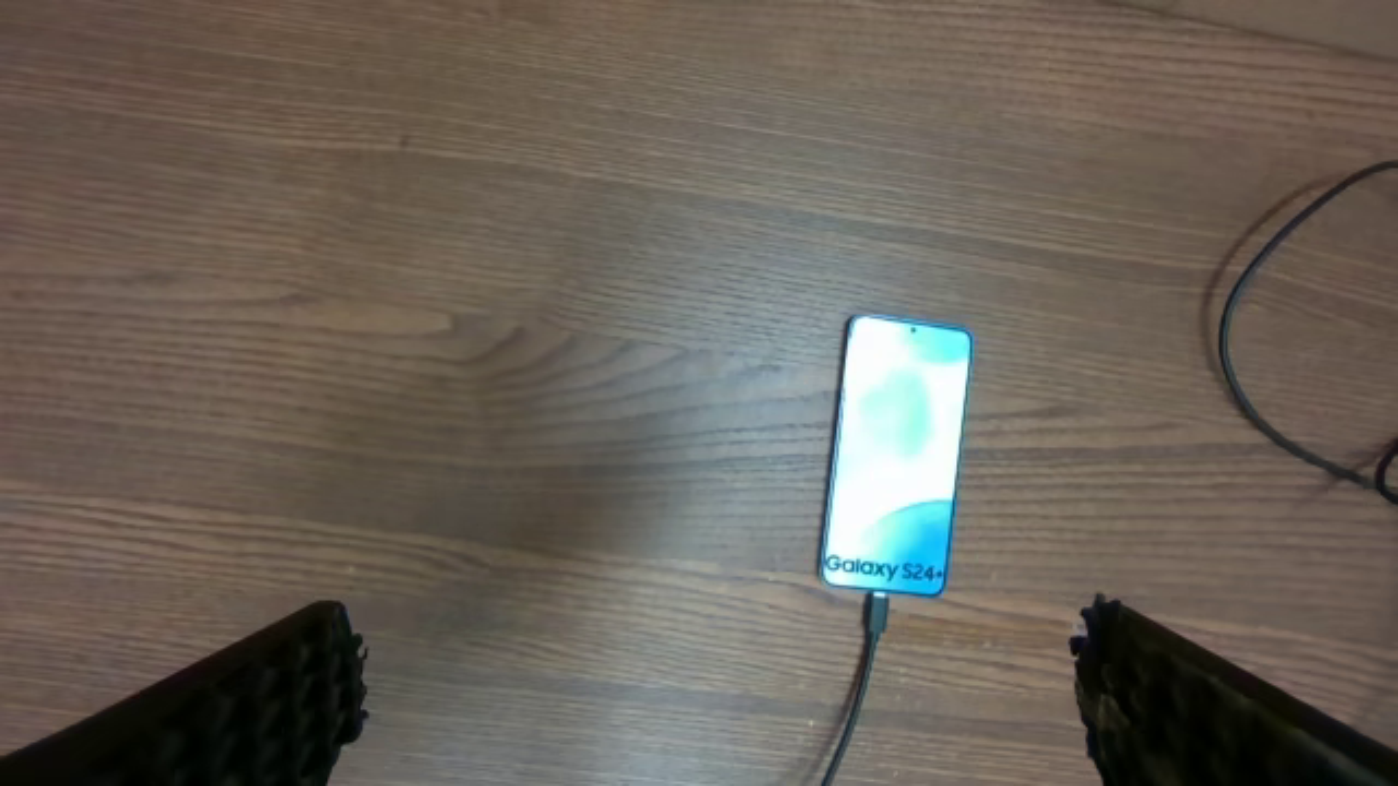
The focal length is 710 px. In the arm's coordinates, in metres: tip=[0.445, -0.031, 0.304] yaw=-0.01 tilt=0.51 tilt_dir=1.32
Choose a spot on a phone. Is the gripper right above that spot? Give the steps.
Phone: at (905, 385)
Spot straight below the gripper: (626, 476)
Error right in the picture ≈ 0.159 m
Error up in the picture ≈ 0.054 m
Picture right, in the arm's axes = (cos(yaw), sin(yaw)) = (cos(-0.01), sin(-0.01)) = (1.000, -0.010)
Picture up, in the arm's axes = (-sin(yaw), cos(yaw)) = (0.010, 1.000)
Move = error right × picture right + error up × picture up = 0.159 × (1.000, -0.010) + 0.054 × (0.010, 1.000) = (0.160, 0.052) m
New position = tip + move = (0.445, -0.031) + (0.160, 0.052) = (0.605, 0.021) m
Distance to move = √(0.160² + 0.052²) = 0.168 m
Lined up (within 0.02 m)? 0.168 ≥ 0.02, so no
